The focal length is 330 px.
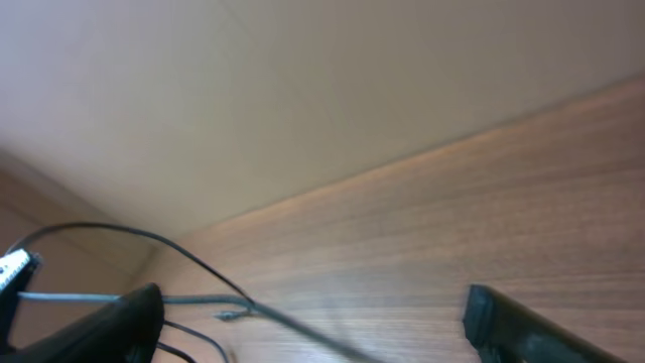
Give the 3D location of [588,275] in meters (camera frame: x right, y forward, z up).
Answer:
(0.206, 0.248, -0.073)

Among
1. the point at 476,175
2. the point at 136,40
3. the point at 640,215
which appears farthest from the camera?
the point at 136,40

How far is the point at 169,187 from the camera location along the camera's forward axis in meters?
0.748

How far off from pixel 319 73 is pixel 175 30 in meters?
0.206

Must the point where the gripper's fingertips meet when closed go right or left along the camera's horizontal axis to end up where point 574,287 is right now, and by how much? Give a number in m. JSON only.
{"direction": "right", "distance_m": 0.197}

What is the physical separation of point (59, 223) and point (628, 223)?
113.2 cm

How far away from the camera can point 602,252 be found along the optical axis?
252mm

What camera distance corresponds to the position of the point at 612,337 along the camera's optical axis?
218 millimetres

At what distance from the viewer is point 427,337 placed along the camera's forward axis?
296 mm

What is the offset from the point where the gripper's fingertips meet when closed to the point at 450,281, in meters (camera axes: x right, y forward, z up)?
(0.129, 0.222, -0.064)

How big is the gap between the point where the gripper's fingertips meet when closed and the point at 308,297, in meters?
0.353

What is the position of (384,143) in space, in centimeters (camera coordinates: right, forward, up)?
(9.8, 48.9, 5.5)

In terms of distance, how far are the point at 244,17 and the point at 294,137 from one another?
0.191 m

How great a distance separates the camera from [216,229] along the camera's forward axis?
30.80 inches

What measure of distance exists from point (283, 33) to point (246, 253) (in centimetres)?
39.0

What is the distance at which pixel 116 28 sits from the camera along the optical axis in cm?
46.7

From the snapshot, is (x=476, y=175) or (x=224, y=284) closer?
(x=476, y=175)

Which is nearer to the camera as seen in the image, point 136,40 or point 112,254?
point 136,40

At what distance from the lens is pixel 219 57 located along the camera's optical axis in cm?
45.5

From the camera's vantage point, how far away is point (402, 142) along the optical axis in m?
0.478

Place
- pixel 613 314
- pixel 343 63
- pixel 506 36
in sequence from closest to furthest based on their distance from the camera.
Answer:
pixel 613 314 → pixel 506 36 → pixel 343 63

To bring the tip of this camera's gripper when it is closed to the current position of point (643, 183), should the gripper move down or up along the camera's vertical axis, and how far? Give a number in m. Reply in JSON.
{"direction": "up", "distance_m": 0.033}

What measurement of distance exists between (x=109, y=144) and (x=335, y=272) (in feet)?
1.864

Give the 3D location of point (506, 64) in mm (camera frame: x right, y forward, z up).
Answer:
(207, 358, 129)

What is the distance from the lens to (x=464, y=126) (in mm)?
430

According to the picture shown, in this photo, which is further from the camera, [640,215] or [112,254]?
[112,254]

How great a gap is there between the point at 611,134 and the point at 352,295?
309mm
